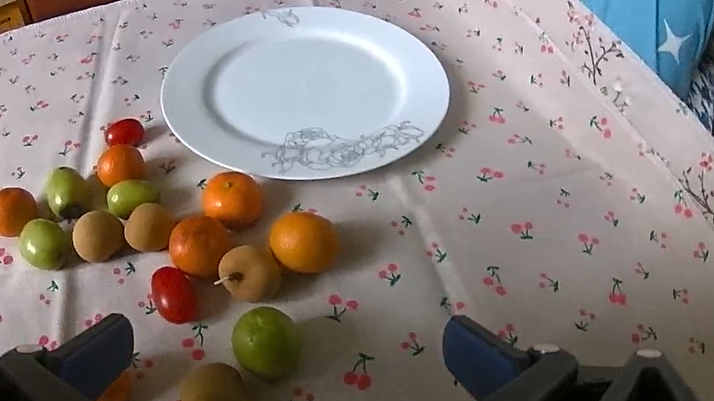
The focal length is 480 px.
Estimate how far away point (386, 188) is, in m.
0.278
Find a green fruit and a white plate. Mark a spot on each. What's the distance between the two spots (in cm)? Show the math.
Green fruit: pixel (43, 240), depth: about 23.7 cm
White plate: pixel (292, 93), depth: about 33.4 cm
Difference across the image: about 16.9 cm
Depth difference = 33.4 - 23.7 = 9.7 cm
Distance = sqrt(difference across the image^2 + depth difference^2) = sqrt(16.9^2 + 9.7^2) = 19.5 cm
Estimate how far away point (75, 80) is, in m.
0.371
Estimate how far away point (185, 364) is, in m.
0.211
